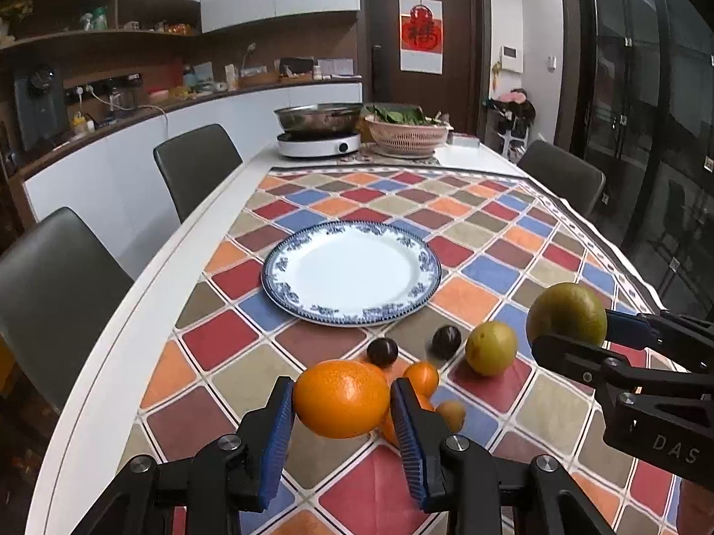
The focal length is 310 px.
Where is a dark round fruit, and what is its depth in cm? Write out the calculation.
Location: (384, 350)
Edges: (367, 352), (398, 352)
Span in the image = 398 − 367 = 31 px
True span ≈ 2.7 cm
Depth = focal length × true span / span in the image = 310 × 2.7 / 31 = 27.0 cm
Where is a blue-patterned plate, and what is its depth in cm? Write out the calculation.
Location: (344, 273)
Edges: (262, 273), (441, 273)
Span in the image = 441 − 262 = 179 px
True span ≈ 21.4 cm
Depth = focal length × true span / span in the image = 310 × 21.4 / 179 = 37.1 cm
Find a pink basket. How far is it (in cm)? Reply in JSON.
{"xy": [395, 138], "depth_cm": 72.3}
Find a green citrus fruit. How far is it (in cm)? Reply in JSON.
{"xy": [492, 346], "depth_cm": 23.2}
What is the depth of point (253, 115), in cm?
165.6
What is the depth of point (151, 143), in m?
0.94
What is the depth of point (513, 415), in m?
0.22
